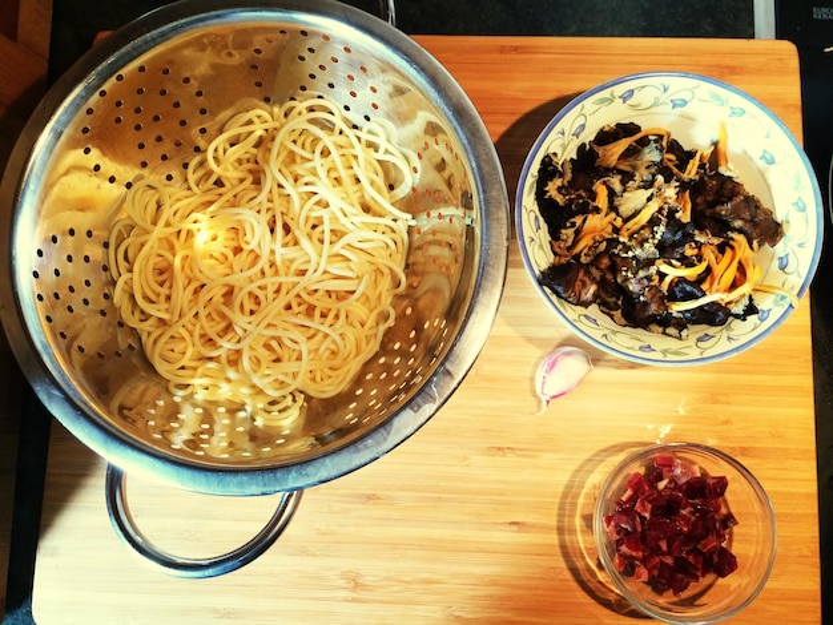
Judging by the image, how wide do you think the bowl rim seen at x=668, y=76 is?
15.7cm
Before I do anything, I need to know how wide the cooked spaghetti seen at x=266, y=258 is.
17.5cm
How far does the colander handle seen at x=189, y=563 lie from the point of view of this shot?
54.2cm
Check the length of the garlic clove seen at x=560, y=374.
4.0cm
